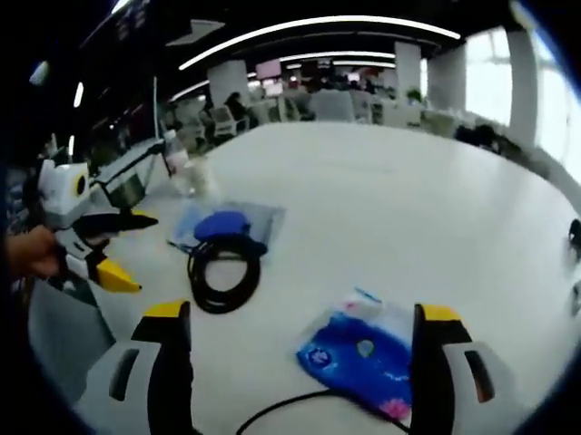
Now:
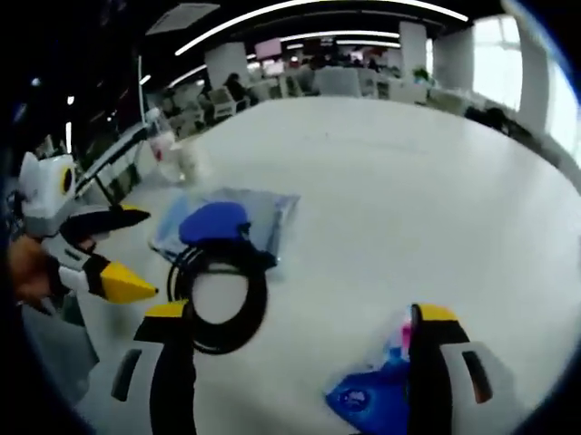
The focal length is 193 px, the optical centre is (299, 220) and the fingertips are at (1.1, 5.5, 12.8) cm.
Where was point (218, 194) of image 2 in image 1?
[224, 205]
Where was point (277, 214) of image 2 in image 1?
[269, 220]
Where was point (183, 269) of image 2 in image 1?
[198, 257]
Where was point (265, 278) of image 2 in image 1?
[260, 262]
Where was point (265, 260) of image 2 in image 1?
[260, 249]
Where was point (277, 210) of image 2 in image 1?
[269, 218]
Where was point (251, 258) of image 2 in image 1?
[250, 248]
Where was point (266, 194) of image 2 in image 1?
[262, 207]
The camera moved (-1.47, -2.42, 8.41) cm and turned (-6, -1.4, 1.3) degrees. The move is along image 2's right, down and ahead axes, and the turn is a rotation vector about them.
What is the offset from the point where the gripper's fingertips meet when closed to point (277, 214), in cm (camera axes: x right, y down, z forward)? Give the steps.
Same point in image 1: (269, 220)
Lens distortion: too large to triangulate
Depth ≈ 21.2 cm
Right of the camera = (x − centre x) × depth ÷ focal length = (277 − 299) × 21.2 ÷ 193 = -2.4 cm
Down from the camera = (y − centre y) × depth ÷ focal length = (214 − 220) × 21.2 ÷ 193 = -0.7 cm
From the fingertips = (right, down, depth) − fingertips = (-2.4, -0.7, 21.2) − (1.1, 5.5, 12.8) = (-3.5, -6.2, 8.4) cm
Between the fingers? no
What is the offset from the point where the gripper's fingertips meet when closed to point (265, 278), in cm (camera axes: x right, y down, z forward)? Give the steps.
Same point in image 1: (260, 262)
Lens distortion: small
Corrected for the turn = (260, 262) rotated by (6, 1.4, -1.3) degrees = (266, 242)
Disparity in y = 242 − 278 = -36 px
Pixels from centre = 242 − 220 = 22 px
Depth = (focal length × move down − pixels from centre × move ahead) ÷ disparity = (193 × (-2.42) − 22 × 8.41) ÷ (-36) = (-467.06 − 185.02) ÷ (-36) = -652.08 ÷ (-36) = 18.1 cm
Right of the camera ≈ -3.3 cm
Down from the camera ≈ 5.7 cm
From the fingertips = (right, down, depth) − fingertips = (-3.3, 5.7, 18.1) − (1.1, 5.5, 12.8) = (-4.4, 0.2, 5.3) cm
Between the fingers? no
